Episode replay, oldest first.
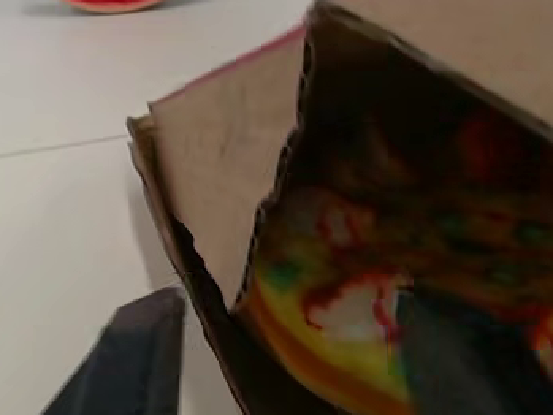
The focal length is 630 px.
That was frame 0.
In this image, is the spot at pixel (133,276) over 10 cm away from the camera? Yes.
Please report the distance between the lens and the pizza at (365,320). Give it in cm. Approx. 16.1 cm.
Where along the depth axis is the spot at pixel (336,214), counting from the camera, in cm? Approx. 20.4 cm.
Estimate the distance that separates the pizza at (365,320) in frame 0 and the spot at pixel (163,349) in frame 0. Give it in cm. Approx. 9.5 cm.
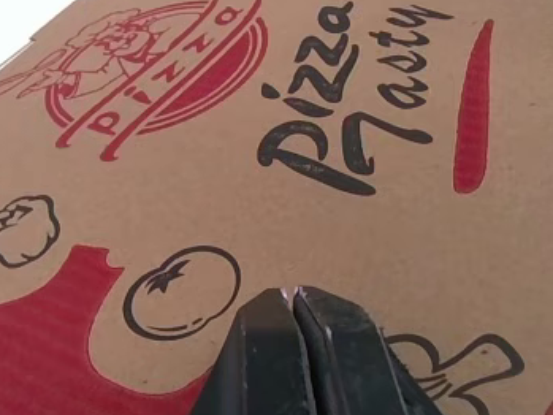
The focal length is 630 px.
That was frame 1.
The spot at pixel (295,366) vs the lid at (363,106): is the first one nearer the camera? Yes.
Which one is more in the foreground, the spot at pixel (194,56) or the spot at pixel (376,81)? The spot at pixel (376,81).
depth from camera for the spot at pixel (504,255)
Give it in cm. Approx. 10.7 cm.
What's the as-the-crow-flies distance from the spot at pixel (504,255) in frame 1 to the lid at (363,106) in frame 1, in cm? Approx. 5.3 cm.
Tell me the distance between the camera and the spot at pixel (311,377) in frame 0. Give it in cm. Approx. 15.2 cm.
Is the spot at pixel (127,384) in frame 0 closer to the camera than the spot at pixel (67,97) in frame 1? Yes.
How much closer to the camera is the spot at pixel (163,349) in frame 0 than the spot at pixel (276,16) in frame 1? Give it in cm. 11.1 cm.
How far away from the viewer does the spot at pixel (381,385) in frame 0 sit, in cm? Approx. 15.1 cm.
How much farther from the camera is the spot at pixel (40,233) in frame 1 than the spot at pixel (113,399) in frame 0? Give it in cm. 7.2 cm.
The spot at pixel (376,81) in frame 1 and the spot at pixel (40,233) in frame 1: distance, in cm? Approx. 8.6 cm.
